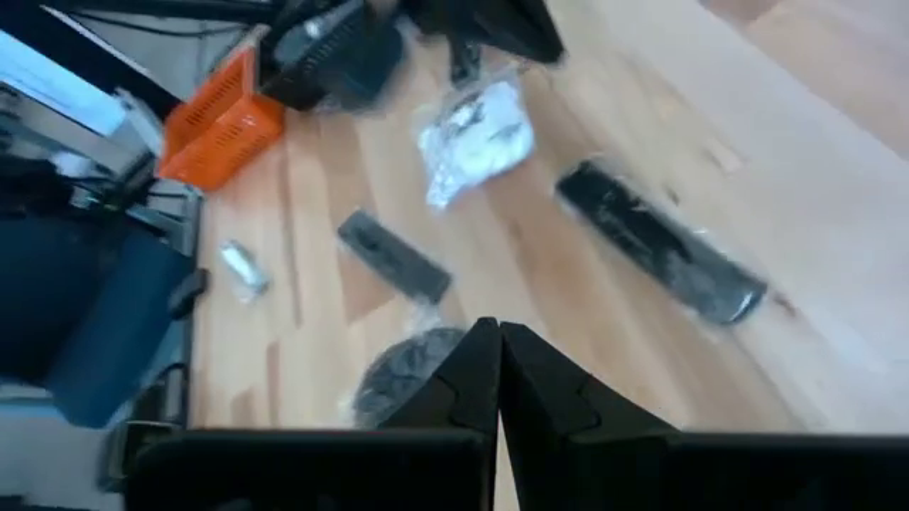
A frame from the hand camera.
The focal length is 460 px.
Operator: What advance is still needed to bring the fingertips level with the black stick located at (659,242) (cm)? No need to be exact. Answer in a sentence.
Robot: The remaining forward travel before the fingers are even with the black stick located at (659,242) is 13 centimetres.
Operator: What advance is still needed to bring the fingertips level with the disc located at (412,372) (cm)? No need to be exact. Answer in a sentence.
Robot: The remaining forward travel before the fingers are even with the disc located at (412,372) is 14 centimetres.
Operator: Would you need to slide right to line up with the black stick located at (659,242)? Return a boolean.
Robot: True
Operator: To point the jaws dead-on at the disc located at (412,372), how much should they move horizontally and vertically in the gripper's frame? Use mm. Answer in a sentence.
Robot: The in-plane displacement from the gripper axis to the disc located at (412,372) amounts to 37 millimetres left and 108 millimetres down.
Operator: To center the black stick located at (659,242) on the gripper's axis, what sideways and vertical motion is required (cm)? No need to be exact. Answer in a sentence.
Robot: The sideways and vertical offset from the gripper's axis to the black stick located at (659,242) is 10 centimetres right and 2 centimetres down.
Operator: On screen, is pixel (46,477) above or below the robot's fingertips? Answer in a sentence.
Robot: Pixel (46,477) appears below the robot's fingertips in the shot.
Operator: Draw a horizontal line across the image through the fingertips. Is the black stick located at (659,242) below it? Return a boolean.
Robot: False.
